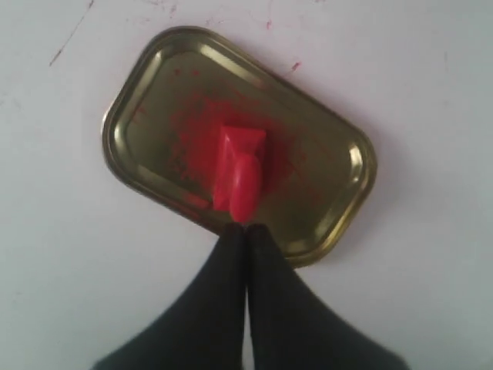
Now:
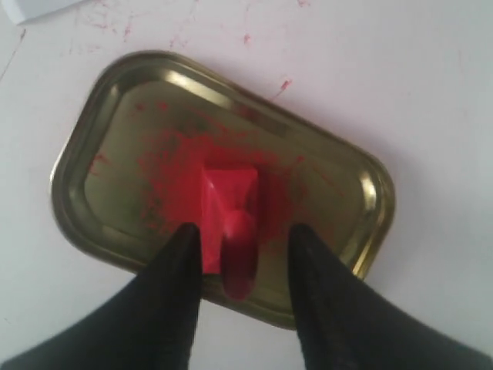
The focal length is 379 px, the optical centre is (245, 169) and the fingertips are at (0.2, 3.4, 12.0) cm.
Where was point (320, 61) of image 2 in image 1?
[327, 49]
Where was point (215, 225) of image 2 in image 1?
[228, 168]
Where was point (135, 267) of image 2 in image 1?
[161, 201]
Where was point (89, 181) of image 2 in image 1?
[131, 128]
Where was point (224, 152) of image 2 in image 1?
[240, 116]
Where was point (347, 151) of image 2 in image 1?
[341, 126]
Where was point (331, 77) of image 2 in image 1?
[336, 63]
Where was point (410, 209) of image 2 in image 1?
[389, 180]
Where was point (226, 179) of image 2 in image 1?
[240, 135]
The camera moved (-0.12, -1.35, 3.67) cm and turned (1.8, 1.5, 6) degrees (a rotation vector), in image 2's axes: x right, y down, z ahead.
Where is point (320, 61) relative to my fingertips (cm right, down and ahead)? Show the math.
Same point in image 1: (327, 49)
Lens distortion: small
Corrected for the turn = (327, 49) rotated by (-1.8, -1.5, -6) degrees = (304, 55)
Shift in x = 304 − 320 = -16 px
Pixels from centre = 304 − 245 = 59 px
Depth = (focal length × move right − pixels from centre × move ahead) / shift = (379 × (-0.12) − 59 × 3.67) / (-16) = (-45.48 − 216.53) / (-16) = -262.01 / (-16) = 16.4 cm
Right of the camera = (x − centre x) × depth / focal length = (320 − 245) × 16.4 / 379 = 3.2 cm
Down from the camera = (y − centre y) × depth / focal length = (61 − 169) × 16.4 / 379 = -4.7 cm
From the fingertips = (right, down, depth) − fingertips = (3.2, -4.7, 16.4) − (0.2, 3.4, 12.0) = (3.0, -8.1, 4.4) cm
Between the fingers? no
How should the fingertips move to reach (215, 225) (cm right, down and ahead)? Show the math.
Same point in image 1: (228, 168)
Lens distortion: small
Corrected for the turn = (228, 168) rotated by (-1.8, -1.5, -6) degrees = (219, 182)
Shift in y = 182 − 225 = -43 px
Pixels from centre = 182 − 169 = 13 px
Depth = (focal length × move down − pixels from centre × move ahead) / shift = (379 × (-1.35) − 13 × 3.67) / (-43) = (-511.65 − 47.71) / (-43) = -559.36 / (-43) = 13.0 cm
Right of the camera = (x − centre x) × depth / focal length = (215 − 245) × 13.0 / 379 = -1.0 cm
Down from the camera = (y − centre y) × depth / focal length = (225 − 169) × 13.0 / 379 = 1.9 cm
From the fingertips = (right, down, depth) − fingertips = (-1.0, 1.9, 13.0) − (0.2, 3.4, 12.0) = (-1.2, -1.5, 1.0) cm
Between the fingers? maybe
